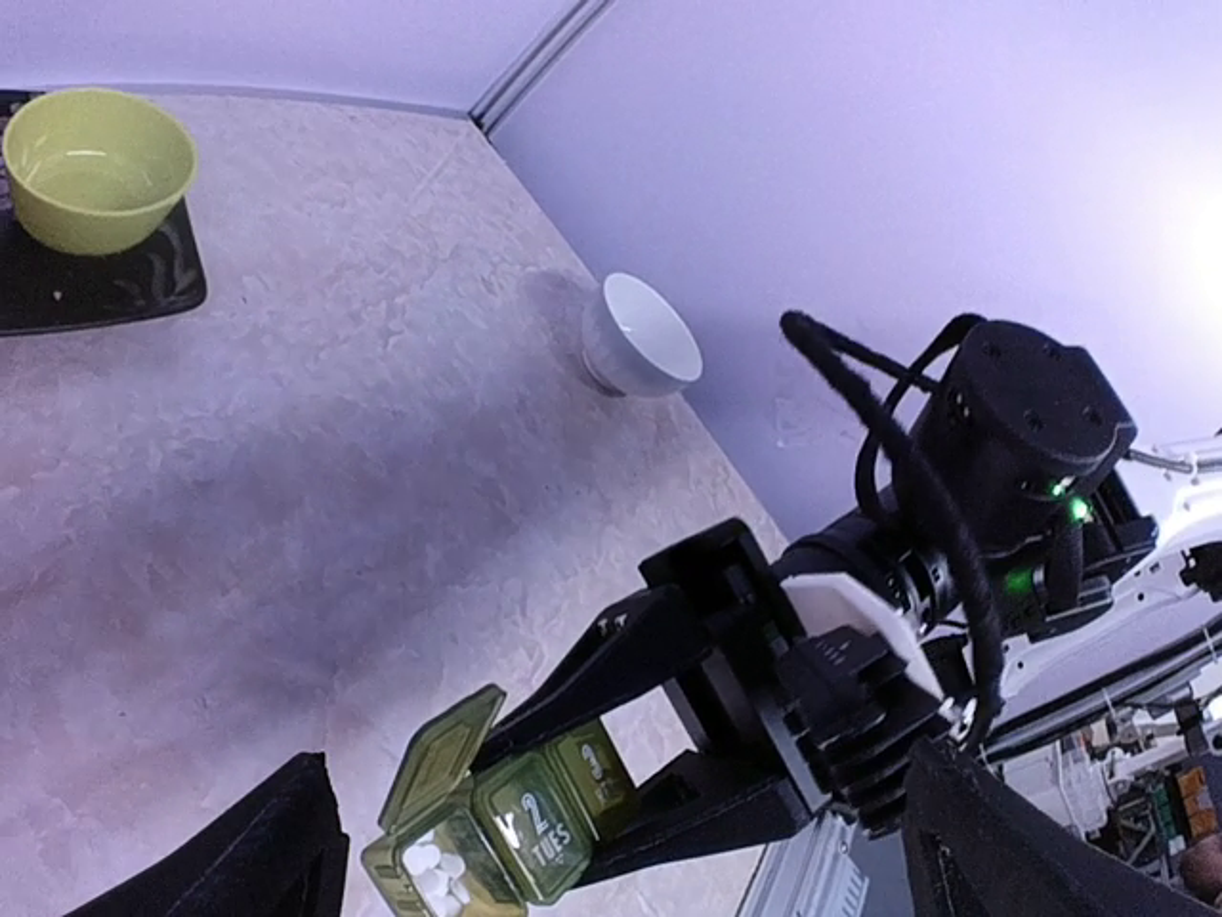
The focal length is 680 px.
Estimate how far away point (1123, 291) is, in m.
0.52
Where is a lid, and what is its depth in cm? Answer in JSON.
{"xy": [440, 755], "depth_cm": 14.4}
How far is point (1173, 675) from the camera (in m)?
0.57
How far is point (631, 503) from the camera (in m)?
0.53
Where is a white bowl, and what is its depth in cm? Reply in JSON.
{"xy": [631, 363], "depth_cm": 53.8}
